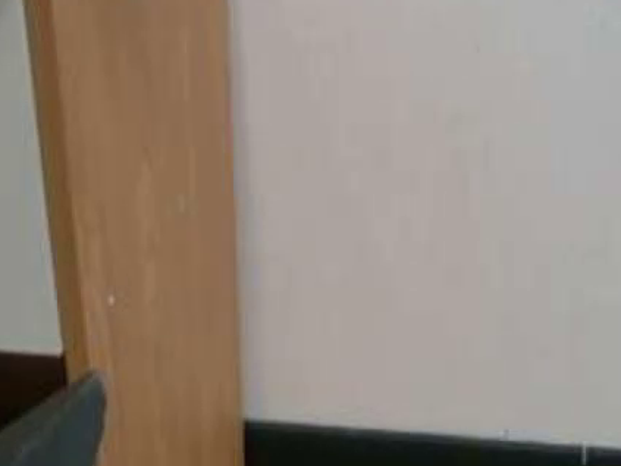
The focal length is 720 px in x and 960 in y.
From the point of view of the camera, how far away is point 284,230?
72.2 cm

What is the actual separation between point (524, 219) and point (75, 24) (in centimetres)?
47.7

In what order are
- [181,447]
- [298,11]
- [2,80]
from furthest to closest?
[298,11] → [181,447] → [2,80]

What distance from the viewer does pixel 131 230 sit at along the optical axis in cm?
43.2

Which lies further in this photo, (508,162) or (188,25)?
(508,162)

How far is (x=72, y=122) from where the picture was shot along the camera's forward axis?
0.358m

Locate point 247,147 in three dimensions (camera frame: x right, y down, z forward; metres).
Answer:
(-0.061, -0.061, 0.697)

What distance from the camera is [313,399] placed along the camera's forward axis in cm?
77.6

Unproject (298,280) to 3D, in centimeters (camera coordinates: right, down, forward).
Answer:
(-1.2, 3.6, 73.7)

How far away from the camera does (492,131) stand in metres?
0.680

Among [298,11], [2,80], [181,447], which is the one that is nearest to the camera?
[2,80]

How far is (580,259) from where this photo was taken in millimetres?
707

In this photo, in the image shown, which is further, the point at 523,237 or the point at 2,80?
the point at 523,237

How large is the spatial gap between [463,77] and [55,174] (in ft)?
1.375

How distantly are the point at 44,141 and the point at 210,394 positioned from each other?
302 mm

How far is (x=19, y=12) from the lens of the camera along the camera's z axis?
1.094 feet

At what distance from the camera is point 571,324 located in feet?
2.383

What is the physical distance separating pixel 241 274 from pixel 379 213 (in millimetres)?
148

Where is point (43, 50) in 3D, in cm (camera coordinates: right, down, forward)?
(-12.3, -6.3, 33.9)

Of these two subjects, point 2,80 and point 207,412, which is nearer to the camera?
point 2,80

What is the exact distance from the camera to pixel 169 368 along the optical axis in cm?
50.6

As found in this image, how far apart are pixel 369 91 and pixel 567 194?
207 millimetres

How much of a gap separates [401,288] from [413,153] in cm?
10.7
